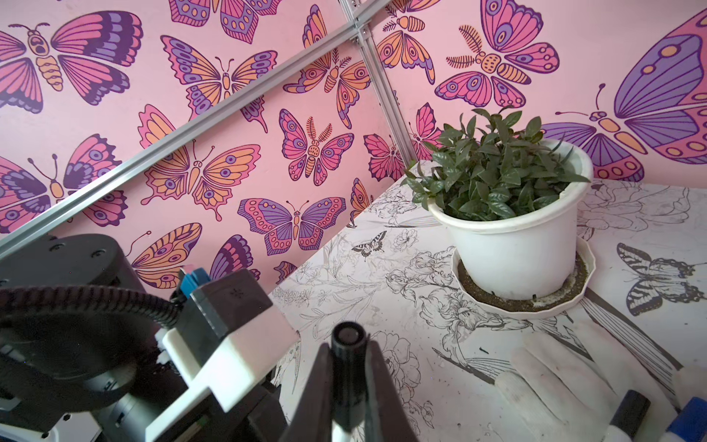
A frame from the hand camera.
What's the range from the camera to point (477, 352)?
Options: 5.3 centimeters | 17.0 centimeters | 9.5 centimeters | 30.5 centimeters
30.5 centimeters
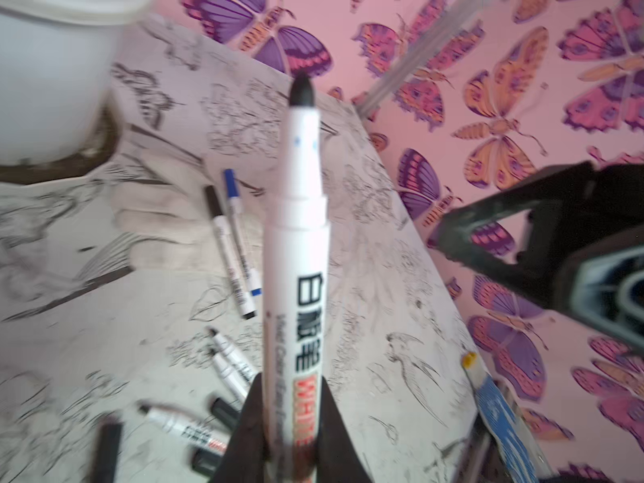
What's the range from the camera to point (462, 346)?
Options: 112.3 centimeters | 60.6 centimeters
60.6 centimeters
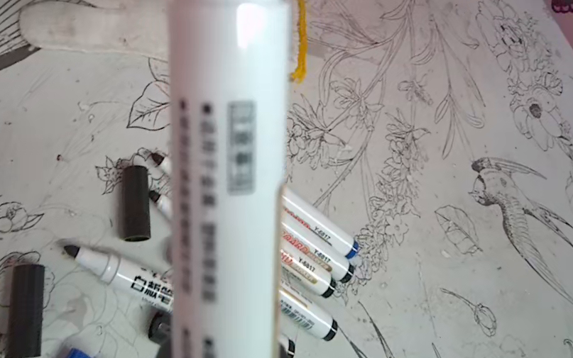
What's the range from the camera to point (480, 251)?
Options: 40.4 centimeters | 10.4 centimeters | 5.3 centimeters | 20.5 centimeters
40.4 centimeters
